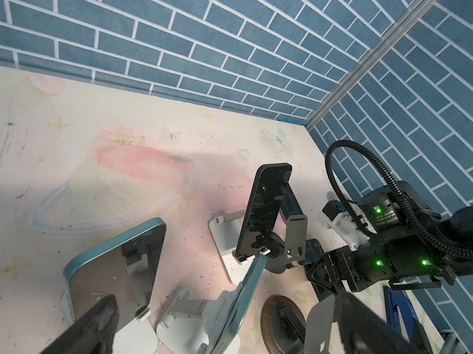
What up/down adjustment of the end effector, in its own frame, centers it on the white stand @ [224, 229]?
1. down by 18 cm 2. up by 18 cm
1
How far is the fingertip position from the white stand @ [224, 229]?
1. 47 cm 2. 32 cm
2
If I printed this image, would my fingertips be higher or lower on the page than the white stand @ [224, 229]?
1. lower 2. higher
1
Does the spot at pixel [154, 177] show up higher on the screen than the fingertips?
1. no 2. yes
2
